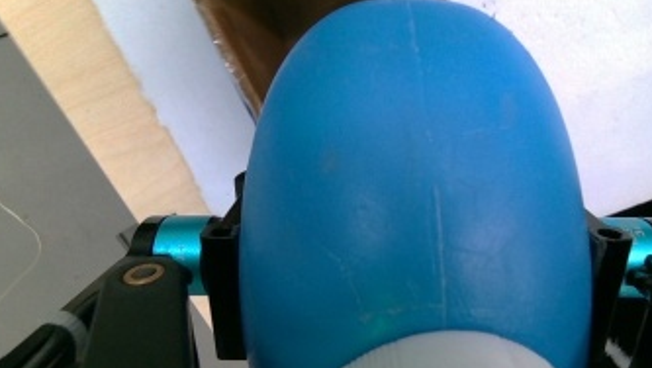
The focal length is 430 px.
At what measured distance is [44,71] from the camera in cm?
37.2

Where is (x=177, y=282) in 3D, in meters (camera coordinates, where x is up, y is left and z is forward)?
(-0.016, 0.024, 0.072)

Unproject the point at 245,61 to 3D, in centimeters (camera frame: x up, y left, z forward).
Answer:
(5.8, 3.7, 20.4)

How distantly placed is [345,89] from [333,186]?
0.017 meters

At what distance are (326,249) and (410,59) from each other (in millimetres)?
35

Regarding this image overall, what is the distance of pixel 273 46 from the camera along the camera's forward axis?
0.287 meters

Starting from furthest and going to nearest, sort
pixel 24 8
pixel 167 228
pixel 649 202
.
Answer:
pixel 649 202, pixel 24 8, pixel 167 228

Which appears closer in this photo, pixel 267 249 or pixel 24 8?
pixel 267 249

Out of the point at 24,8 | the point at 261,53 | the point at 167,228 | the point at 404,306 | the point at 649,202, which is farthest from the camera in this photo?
the point at 649,202

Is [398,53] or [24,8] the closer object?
[398,53]

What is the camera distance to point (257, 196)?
0.248 feet

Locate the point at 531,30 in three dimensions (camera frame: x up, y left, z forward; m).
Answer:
(0.123, -0.164, 0.327)

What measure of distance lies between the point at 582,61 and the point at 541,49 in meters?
0.037

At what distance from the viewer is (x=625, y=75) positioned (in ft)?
1.100

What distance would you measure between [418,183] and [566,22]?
339 millimetres

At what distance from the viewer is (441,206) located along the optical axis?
0.065m

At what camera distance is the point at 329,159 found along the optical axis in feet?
0.227

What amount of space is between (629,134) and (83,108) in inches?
18.76

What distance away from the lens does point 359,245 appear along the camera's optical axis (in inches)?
2.57

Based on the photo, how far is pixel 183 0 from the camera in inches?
13.54

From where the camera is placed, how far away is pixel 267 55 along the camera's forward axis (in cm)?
25.5

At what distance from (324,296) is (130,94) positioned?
363 mm

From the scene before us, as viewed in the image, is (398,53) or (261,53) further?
(261,53)
